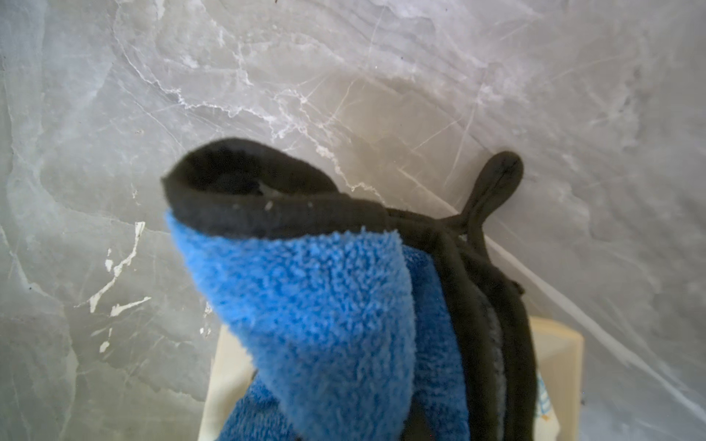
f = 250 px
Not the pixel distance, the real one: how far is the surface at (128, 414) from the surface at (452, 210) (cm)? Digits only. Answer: 20.9
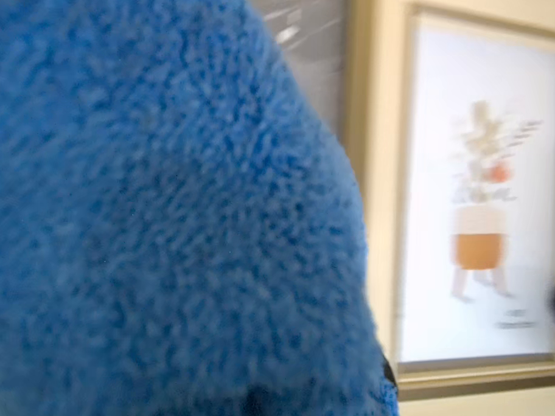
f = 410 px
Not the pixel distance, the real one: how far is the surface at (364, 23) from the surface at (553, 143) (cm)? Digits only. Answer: 11.4
